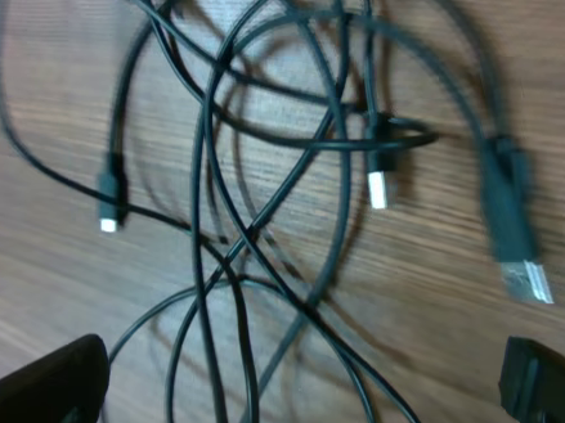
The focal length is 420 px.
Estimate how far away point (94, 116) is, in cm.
21.4
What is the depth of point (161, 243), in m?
0.209
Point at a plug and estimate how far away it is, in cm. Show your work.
Position in the image: (505, 162)
Opposite edges: (497, 138), (526, 301)
Apparent span = √((526 − 497)² + (301 − 138)²) = 166 px
True span ≈ 5.8 cm
Depth = focal length × true span / apparent span = 420 × 5.8 / 166 = 14.7 cm
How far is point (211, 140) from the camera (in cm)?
18.5
